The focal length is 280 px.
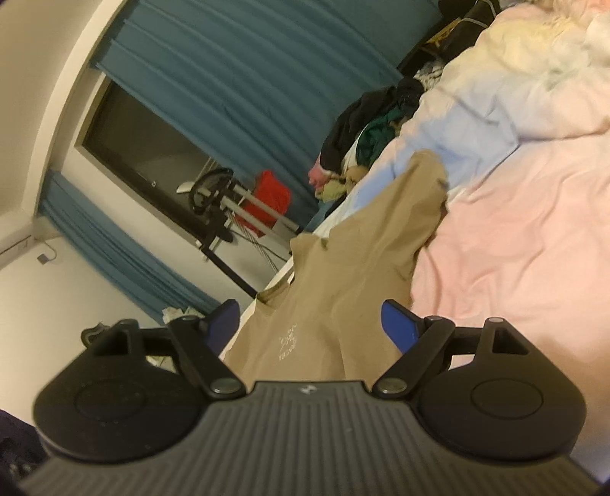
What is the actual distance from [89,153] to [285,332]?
7.242 ft

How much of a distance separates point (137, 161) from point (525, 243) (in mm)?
2240

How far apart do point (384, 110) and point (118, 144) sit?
1887 millimetres

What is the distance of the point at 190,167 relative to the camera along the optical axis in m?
1.841

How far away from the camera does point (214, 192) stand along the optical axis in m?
1.176

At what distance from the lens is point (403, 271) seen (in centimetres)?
31.2

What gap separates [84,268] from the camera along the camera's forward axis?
1.690 m

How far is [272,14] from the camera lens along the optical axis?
1.283 meters

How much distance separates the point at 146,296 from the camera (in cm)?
186.6

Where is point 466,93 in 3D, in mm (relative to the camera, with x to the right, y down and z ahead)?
(266, -245, 382)

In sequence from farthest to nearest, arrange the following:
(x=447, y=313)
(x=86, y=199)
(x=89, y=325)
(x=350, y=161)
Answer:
(x=86, y=199) → (x=89, y=325) → (x=350, y=161) → (x=447, y=313)

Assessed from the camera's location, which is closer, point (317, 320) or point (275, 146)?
point (317, 320)

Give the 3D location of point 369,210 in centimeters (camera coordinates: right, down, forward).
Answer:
(9.8, -4.4, 45.6)

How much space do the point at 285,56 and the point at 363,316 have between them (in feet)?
5.165

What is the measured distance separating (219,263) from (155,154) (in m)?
1.084

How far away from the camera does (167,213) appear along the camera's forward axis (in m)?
1.891

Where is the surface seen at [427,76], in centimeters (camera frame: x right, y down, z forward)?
(56.0, -76.3, 110.7)

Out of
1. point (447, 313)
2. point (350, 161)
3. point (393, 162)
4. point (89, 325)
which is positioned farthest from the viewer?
point (89, 325)

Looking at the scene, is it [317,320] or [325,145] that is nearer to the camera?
[317,320]

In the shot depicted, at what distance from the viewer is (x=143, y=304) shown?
187.1cm

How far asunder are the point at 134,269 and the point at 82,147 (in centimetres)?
108.2

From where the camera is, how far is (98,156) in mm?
1706

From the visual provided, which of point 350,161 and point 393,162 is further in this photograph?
point 350,161
